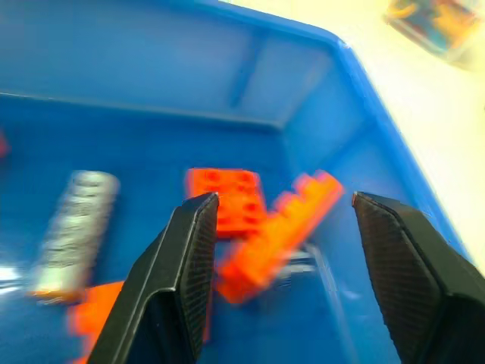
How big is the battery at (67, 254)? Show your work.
True span ≈ 5.4 cm
Opposite edges: (52, 302), (95, 171)
Span in the image = sqrt((95 - 52)^2 + (302 - 171)^2) = 138 px
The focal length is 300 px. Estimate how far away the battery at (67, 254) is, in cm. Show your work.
Distance from the camera = focal length * true span / span in the image = 300 * 5.4 / 138 = 11.7 cm
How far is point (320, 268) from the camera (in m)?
0.150
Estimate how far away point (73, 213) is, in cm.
11.8
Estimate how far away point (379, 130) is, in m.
0.131
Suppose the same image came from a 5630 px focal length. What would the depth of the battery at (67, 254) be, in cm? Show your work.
Distance from the camera = focal length * true span / span in the image = 5630 * 5.4 / 138 = 220.3 cm
